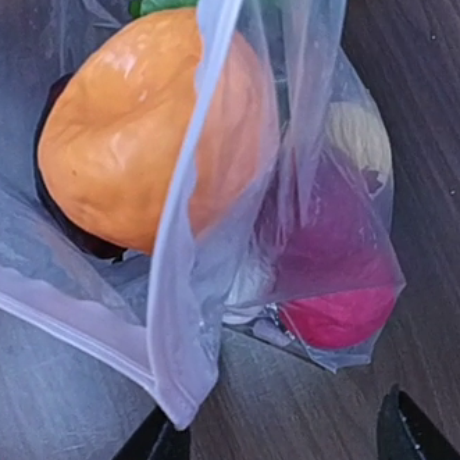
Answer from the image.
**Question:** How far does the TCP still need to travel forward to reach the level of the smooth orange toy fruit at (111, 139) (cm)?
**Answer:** 4.3 centimeters from the fingertips.

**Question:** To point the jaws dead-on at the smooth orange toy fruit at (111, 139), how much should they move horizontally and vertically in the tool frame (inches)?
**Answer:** It's 1.7 inches left and 1.9 inches up.

